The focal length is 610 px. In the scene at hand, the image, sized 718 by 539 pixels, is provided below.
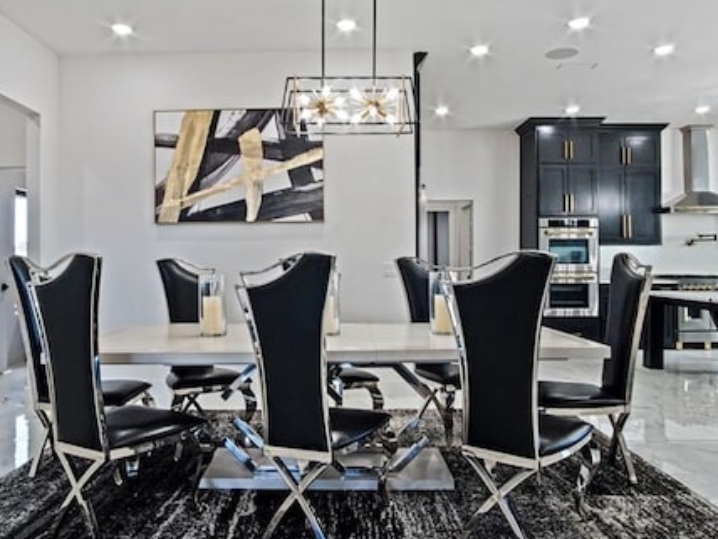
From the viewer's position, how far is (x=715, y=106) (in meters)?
7.06

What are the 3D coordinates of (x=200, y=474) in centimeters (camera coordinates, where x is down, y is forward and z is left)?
(98, 290, 76)

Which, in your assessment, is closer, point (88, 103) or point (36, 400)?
point (36, 400)

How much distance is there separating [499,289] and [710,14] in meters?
3.59

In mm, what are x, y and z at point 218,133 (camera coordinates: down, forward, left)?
(-1130, 5011, 1169)

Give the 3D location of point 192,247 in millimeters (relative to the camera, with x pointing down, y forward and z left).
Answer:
(-183, 5032, 1399)

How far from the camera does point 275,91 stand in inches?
198

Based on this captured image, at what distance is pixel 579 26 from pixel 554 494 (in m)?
3.39

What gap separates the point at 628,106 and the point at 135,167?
5.41m

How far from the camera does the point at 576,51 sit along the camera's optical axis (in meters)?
5.13

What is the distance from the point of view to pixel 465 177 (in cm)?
836

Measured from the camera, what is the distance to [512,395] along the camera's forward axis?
2127 mm

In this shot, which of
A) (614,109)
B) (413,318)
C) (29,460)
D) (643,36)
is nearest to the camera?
(29,460)

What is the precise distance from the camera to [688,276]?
26.2ft

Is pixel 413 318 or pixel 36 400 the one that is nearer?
pixel 36 400

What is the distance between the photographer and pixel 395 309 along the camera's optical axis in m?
5.05

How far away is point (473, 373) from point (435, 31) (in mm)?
3250

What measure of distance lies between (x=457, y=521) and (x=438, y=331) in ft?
2.77

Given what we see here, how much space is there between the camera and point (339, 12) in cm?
422

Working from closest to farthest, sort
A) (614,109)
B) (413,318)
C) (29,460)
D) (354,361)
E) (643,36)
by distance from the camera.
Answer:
1. (354,361)
2. (29,460)
3. (413,318)
4. (643,36)
5. (614,109)

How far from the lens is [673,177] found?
8268 millimetres

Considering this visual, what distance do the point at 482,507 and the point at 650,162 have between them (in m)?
6.89

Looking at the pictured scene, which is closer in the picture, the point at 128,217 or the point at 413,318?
the point at 413,318
